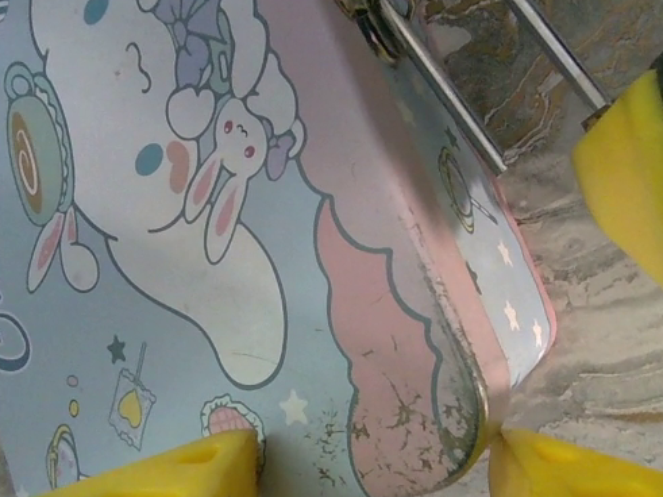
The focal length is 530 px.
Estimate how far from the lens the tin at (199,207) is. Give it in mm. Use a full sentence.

The range from the camera to the tin at (199,207) is 98 mm.

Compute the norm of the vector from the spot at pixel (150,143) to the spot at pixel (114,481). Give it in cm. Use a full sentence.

Measured in 3D, the distance from the spot at pixel (150,143) to the spot at pixel (114,481) is 6.1 cm.

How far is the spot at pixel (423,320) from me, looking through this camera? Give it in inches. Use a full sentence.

The estimated depth of the spot at pixel (423,320) from the camera is 3.0 in.

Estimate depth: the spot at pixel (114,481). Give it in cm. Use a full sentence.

The range from the camera to the spot at pixel (114,481) is 7.3 cm.

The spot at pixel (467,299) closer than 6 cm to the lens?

No.

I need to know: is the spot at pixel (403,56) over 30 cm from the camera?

No.

